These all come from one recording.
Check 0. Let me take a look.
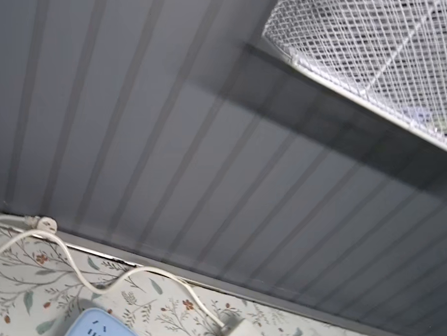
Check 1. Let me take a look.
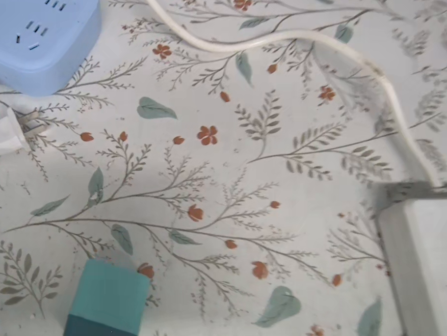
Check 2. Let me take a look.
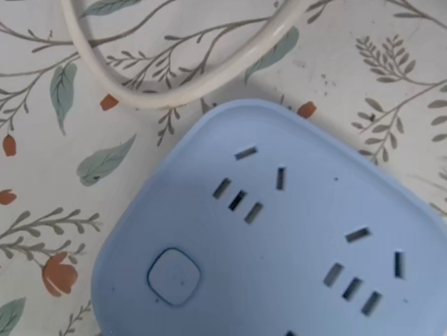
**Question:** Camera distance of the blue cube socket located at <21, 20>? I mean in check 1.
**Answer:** approx. 227 millimetres

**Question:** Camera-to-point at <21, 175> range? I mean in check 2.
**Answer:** approx. 136 millimetres

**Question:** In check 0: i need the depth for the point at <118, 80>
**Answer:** approx. 399 millimetres

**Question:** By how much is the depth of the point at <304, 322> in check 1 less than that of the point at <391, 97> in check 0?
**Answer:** 136 millimetres

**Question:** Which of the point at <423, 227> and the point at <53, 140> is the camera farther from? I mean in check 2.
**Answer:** the point at <53, 140>

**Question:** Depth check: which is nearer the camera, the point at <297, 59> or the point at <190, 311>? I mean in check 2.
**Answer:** the point at <190, 311>

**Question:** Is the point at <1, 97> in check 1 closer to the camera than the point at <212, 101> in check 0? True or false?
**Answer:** true

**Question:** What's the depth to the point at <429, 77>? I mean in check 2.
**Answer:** approx. 175 millimetres

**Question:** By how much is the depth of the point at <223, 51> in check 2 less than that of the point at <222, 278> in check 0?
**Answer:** 467 millimetres

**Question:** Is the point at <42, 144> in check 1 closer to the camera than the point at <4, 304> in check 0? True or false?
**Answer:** true

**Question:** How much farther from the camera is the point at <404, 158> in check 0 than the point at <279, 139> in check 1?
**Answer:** 266 millimetres

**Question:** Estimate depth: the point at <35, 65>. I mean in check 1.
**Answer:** approx. 216 millimetres

